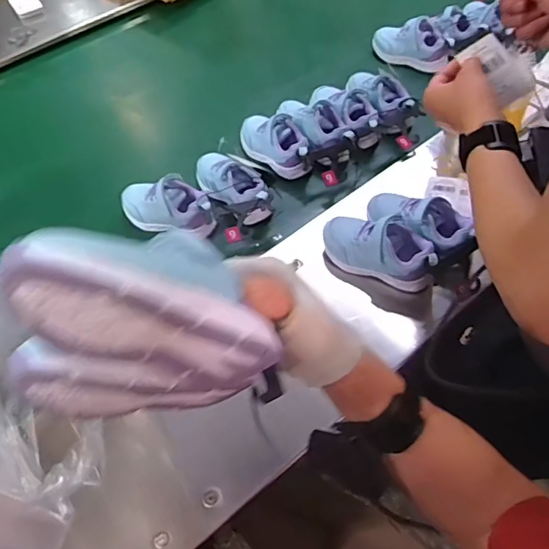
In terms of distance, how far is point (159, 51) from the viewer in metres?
1.050

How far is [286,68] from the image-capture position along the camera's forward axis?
96.8cm

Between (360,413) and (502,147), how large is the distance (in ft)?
0.880

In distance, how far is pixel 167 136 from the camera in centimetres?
99.7

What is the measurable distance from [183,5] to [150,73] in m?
0.226

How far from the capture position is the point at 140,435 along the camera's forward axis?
62.0cm

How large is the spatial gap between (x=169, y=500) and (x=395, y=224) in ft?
1.465

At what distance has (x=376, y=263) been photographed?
61.4 centimetres

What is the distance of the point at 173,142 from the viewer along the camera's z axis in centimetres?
98.8

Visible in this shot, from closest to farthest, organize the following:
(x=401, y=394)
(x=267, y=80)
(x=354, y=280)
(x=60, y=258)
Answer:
(x=60, y=258), (x=401, y=394), (x=354, y=280), (x=267, y=80)

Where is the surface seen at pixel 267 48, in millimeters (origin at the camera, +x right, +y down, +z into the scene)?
(-15, -471, 1021)

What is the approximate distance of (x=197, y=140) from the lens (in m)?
0.957

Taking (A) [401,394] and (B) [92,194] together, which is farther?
(B) [92,194]

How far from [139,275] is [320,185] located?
23.09 inches

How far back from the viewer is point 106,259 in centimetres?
23.0

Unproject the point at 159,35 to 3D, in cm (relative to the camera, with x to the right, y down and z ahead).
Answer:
(-25.1, -52.3, 106.9)

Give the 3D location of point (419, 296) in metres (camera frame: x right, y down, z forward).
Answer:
(0.186, 0.029, 0.628)

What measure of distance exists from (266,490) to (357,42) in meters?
0.862

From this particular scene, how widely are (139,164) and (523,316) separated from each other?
0.859m

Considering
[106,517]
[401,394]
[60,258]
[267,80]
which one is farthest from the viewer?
[267,80]

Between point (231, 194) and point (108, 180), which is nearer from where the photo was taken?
point (231, 194)

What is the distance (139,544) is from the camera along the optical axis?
1.881ft
